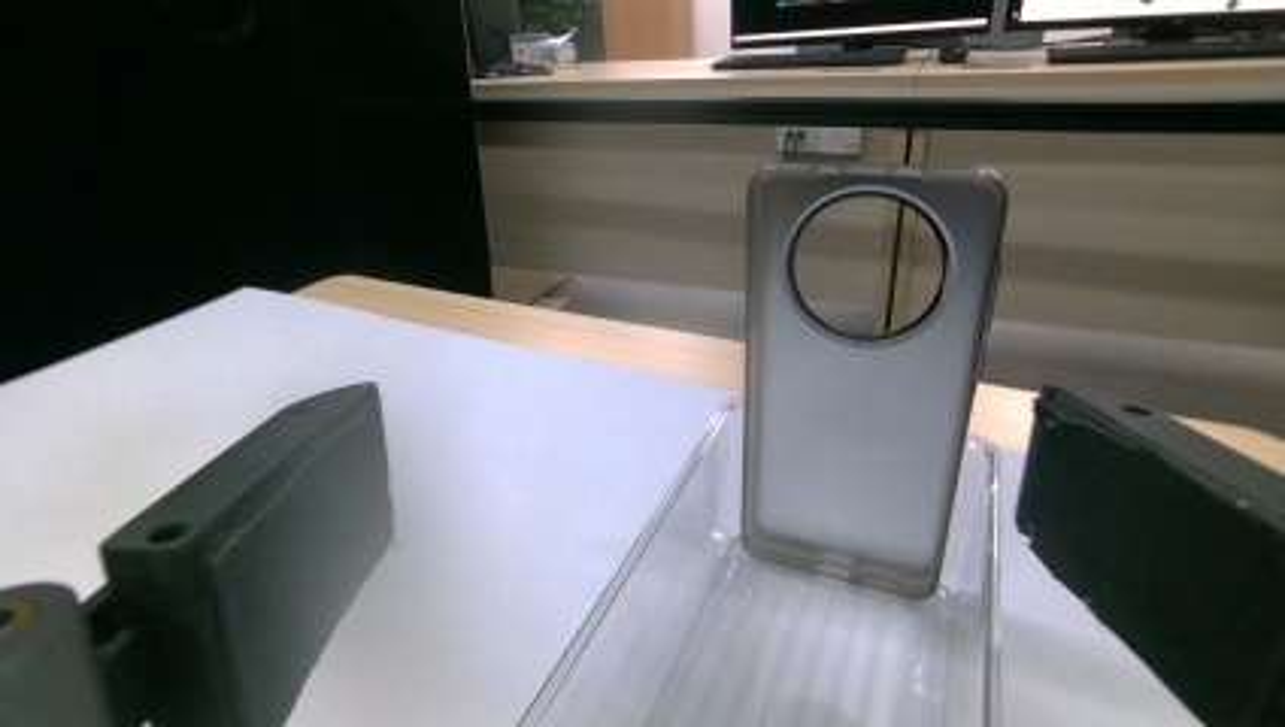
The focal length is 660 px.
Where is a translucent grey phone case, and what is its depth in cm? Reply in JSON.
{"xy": [859, 401], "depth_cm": 24.0}
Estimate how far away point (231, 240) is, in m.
1.303
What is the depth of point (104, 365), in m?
0.505
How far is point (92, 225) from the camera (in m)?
1.059
